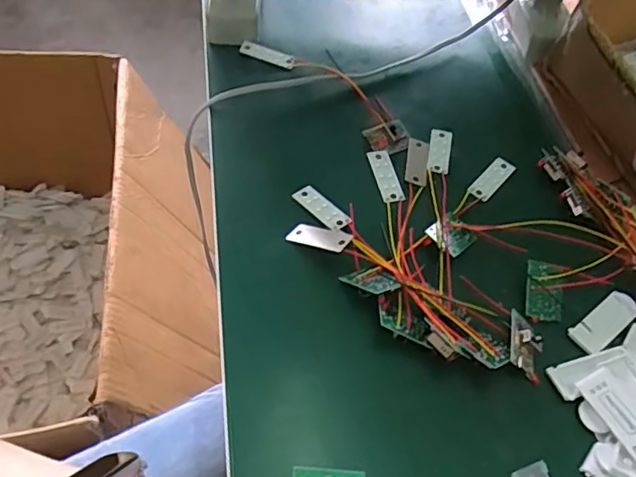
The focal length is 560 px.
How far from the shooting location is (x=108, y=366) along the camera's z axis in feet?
1.793

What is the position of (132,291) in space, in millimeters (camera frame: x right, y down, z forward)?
(-205, 59, 622)

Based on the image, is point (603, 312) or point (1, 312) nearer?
point (603, 312)

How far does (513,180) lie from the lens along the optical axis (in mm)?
420

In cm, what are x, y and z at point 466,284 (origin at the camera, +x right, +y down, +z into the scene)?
(9.6, 3.0, 36.5)

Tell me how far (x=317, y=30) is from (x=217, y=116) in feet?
0.464

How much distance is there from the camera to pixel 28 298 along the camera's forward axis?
3.139 ft

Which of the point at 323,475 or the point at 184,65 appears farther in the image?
the point at 184,65

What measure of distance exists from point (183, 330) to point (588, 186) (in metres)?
0.477

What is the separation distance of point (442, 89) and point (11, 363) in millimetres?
811

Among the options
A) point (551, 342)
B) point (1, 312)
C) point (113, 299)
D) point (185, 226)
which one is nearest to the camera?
point (551, 342)

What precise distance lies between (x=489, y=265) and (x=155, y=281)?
16.92 inches

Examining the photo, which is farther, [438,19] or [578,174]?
[438,19]

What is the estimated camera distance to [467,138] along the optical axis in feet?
1.444

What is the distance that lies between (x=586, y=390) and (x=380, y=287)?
4.99 inches

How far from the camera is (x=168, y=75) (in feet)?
5.043

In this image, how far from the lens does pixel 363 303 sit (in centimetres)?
34.4

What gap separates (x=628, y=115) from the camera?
386 millimetres

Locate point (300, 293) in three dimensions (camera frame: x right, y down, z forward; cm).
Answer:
(-1.2, 3.7, 37.3)

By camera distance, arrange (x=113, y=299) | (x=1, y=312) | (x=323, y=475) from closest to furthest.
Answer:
(x=323, y=475) < (x=113, y=299) < (x=1, y=312)

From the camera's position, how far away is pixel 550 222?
1.232 feet

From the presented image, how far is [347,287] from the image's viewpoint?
0.350 metres

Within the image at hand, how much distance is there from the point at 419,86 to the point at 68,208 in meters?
0.774
